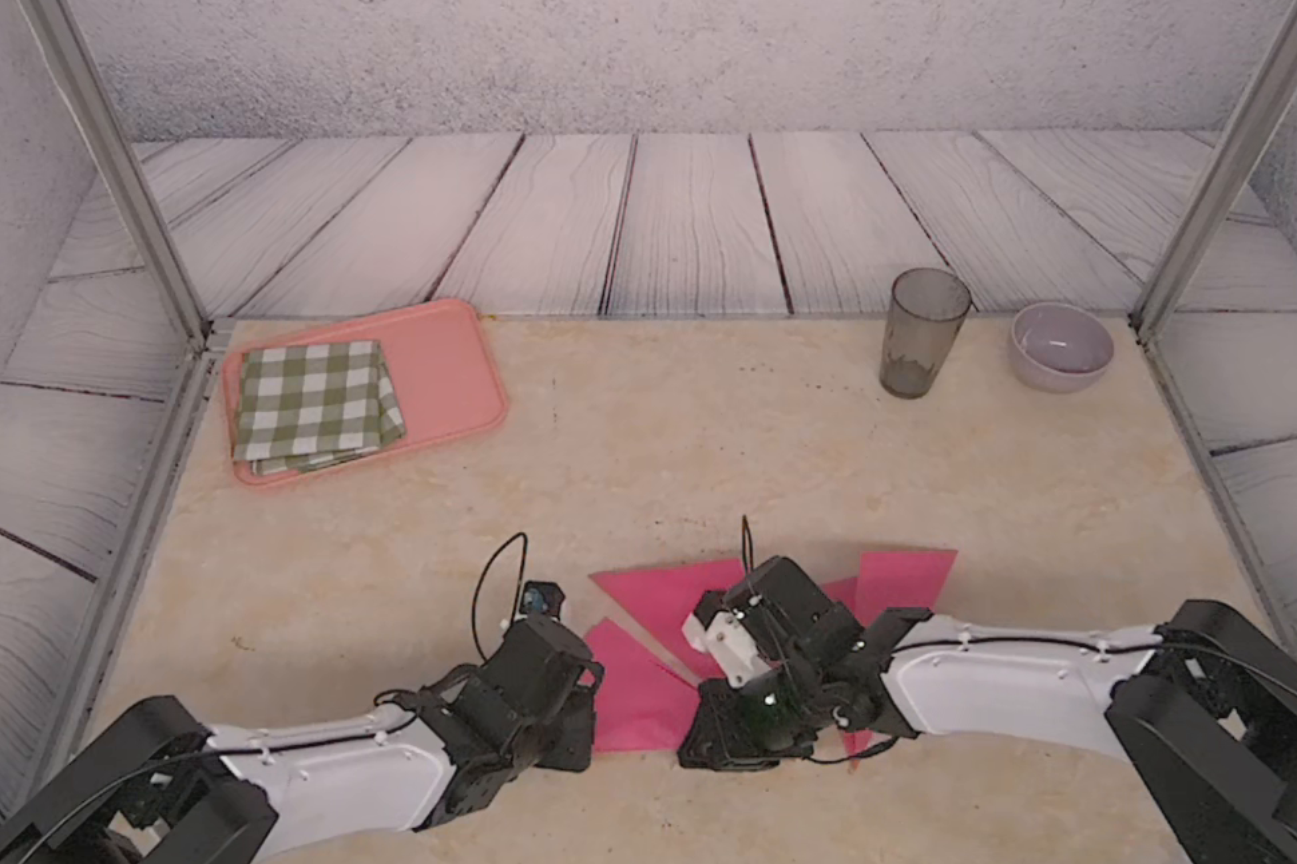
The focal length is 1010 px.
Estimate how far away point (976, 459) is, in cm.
111.0
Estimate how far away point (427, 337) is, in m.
1.227
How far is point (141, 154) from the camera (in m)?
1.094
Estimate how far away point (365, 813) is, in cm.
57.6
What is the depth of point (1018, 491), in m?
1.079
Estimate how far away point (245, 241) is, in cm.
118.8
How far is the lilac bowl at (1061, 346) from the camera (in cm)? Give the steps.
Actual span ≈ 11.8 cm
Edge pixels: (1008, 346), (1114, 346)
Span in pixels = 1114 - 1008 = 106 px
Depth = focal length * actual span / span in pixels = 1010 * 11.8 / 106 = 112.4 cm
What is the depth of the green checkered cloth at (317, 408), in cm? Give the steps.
Actual span ≈ 18.3 cm
Edge pixels: (236, 416), (398, 400)
Span in pixels = sqrt((398 - 236)^2 + (416 - 400)^2) = 163 px
Depth = focal length * actual span / span in pixels = 1010 * 18.3 / 163 = 113.4 cm
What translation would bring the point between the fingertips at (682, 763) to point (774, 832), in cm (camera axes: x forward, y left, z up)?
-1.9, -7.7, -5.2
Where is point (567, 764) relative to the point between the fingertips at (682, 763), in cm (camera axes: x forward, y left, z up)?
-5.7, 9.6, 2.0
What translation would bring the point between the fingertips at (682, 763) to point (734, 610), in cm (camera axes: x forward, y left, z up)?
-11.6, -3.1, 15.6
